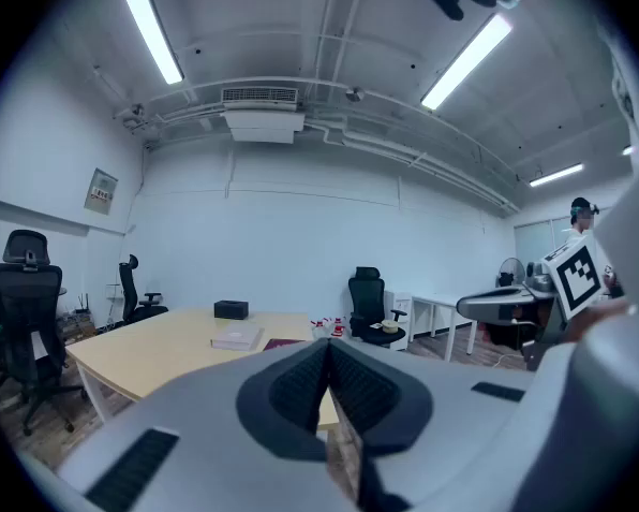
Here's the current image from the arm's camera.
How far does the camera sit from the point at (x=308, y=189)?
The point at (x=308, y=189) sits about 7.2 ft away.
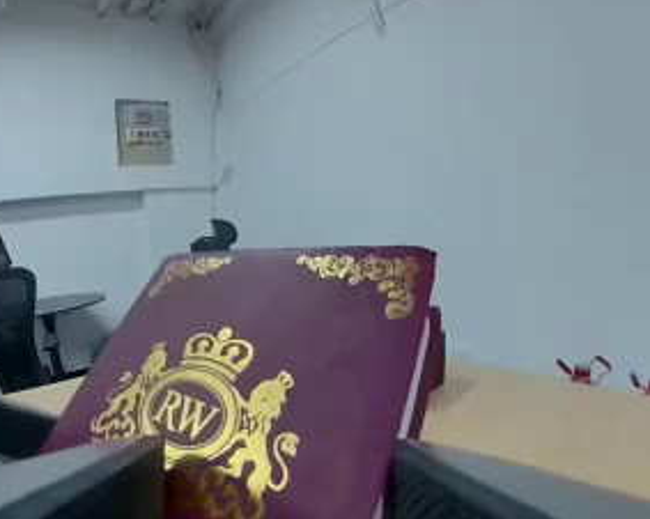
How far does the camera sit from the point at (x=171, y=28)?
The point at (x=171, y=28) sits about 8.5 ft away.
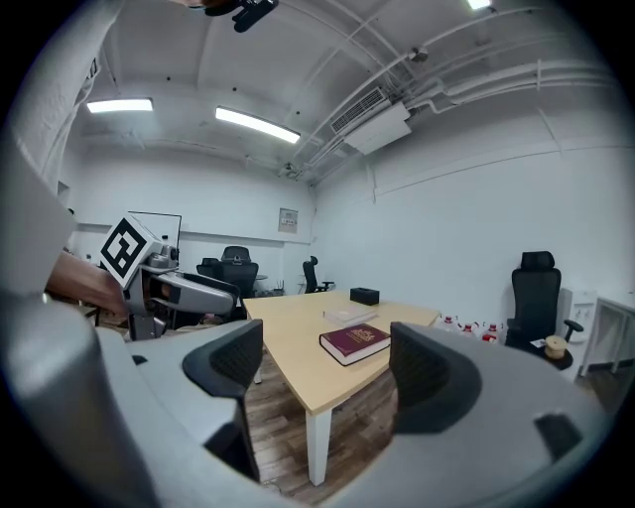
How far does the camera sit from the point at (x=296, y=226)?
The point at (x=296, y=226) sits about 11.4 ft away.
